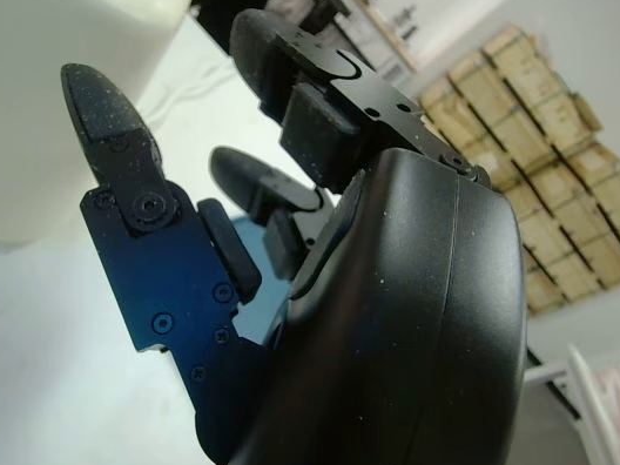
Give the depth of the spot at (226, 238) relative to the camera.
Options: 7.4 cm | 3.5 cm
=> 7.4 cm
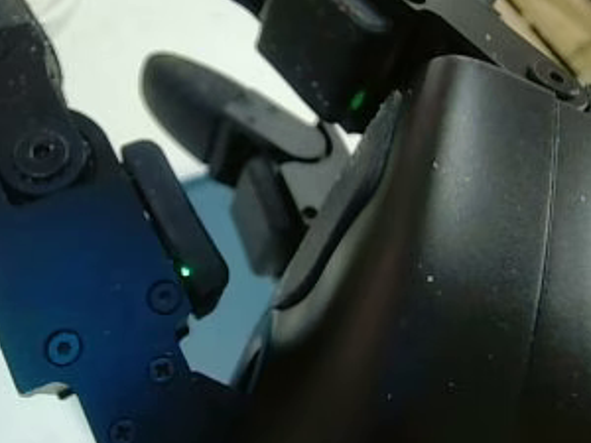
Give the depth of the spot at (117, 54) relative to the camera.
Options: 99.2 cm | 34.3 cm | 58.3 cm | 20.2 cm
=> 34.3 cm
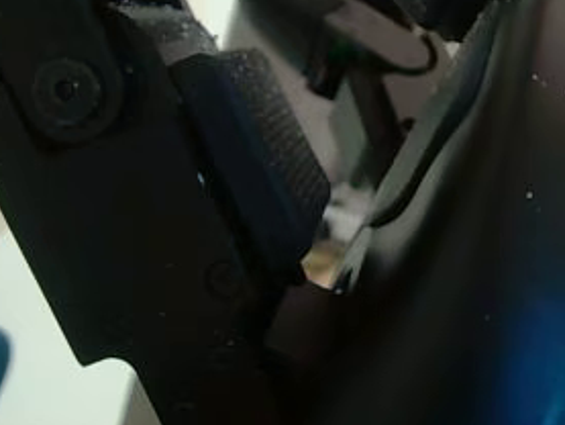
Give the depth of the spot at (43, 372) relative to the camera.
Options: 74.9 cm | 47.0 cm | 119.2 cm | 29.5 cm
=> 47.0 cm
